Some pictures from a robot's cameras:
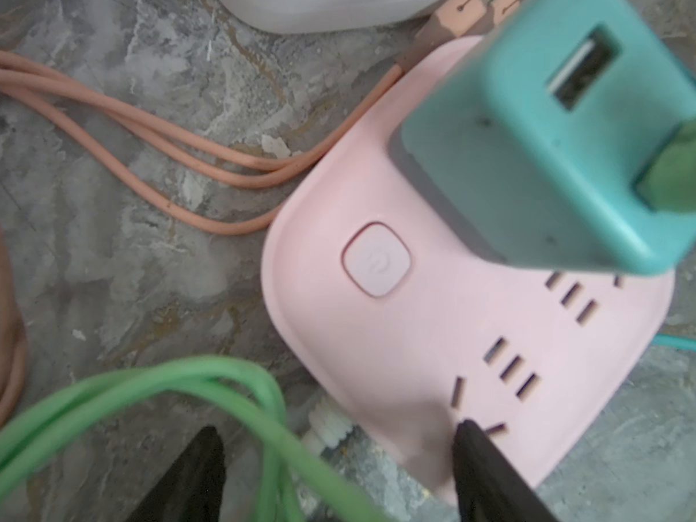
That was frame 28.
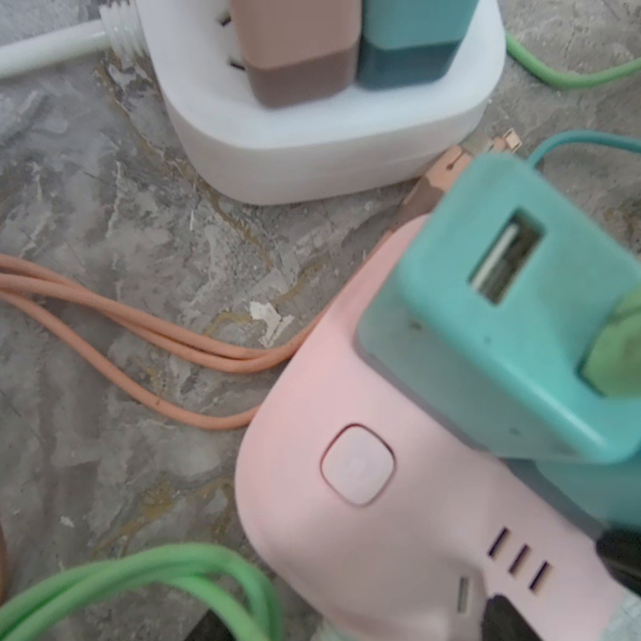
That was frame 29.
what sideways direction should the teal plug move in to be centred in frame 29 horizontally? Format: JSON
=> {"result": "left"}
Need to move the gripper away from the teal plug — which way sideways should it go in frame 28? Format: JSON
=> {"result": "left"}
